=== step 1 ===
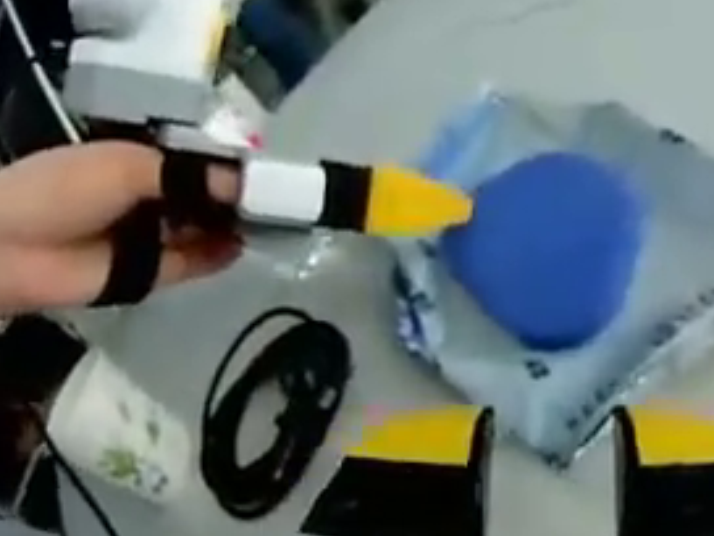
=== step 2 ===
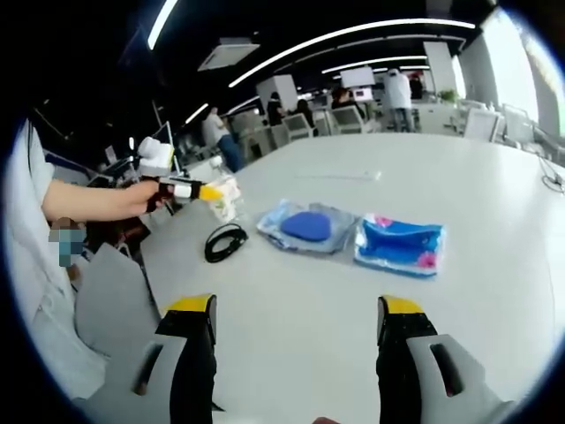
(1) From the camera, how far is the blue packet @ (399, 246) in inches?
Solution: About 9.7 inches from the camera.
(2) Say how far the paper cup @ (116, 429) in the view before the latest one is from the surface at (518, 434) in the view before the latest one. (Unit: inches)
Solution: They're about 8.6 inches apart.
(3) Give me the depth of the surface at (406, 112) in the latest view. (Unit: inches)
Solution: Close to 80.1 inches.
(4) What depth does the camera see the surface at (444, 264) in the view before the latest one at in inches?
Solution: 9.3 inches or so.
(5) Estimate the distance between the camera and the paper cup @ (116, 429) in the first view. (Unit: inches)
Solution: Roughly 10.9 inches.
